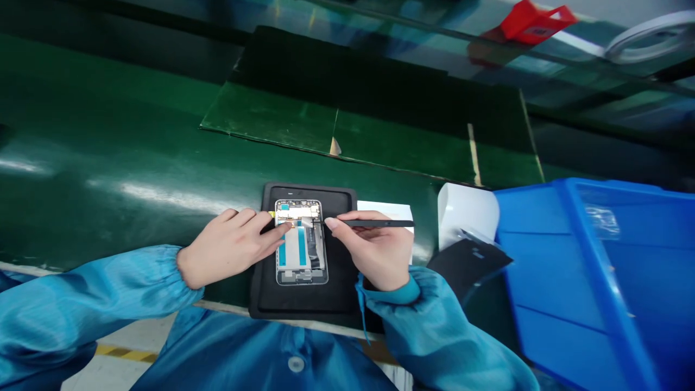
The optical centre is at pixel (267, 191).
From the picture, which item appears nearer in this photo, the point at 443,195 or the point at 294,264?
the point at 294,264

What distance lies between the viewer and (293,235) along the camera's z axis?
268mm

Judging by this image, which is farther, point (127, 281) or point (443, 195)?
point (443, 195)

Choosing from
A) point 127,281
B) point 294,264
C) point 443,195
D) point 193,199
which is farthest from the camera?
point 443,195

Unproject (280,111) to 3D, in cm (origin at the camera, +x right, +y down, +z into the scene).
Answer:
(2.6, -20.7, 33.7)

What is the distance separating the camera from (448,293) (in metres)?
0.206

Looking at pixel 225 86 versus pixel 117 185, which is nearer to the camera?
pixel 117 185

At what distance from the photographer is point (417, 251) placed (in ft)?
0.990

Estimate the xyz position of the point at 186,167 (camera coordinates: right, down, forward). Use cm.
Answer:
(-13.9, -5.4, 29.6)

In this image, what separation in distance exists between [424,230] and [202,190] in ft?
1.343

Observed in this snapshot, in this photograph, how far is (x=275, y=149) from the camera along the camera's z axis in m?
0.317

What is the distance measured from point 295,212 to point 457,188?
12.59 inches

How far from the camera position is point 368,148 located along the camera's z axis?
33.2 centimetres

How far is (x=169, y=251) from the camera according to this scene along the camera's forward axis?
0.199 meters

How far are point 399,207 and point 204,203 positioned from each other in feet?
1.093

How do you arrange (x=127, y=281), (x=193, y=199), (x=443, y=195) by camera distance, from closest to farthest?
(x=127, y=281) < (x=193, y=199) < (x=443, y=195)

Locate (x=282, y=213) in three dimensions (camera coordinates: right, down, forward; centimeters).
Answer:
(2.5, 4.5, 27.2)

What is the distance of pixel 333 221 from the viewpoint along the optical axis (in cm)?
22.3

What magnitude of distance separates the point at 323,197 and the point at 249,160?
156mm

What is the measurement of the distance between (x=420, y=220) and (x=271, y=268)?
0.976ft

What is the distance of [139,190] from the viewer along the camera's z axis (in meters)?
0.281

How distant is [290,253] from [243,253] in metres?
0.096

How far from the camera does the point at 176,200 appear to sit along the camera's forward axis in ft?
0.915
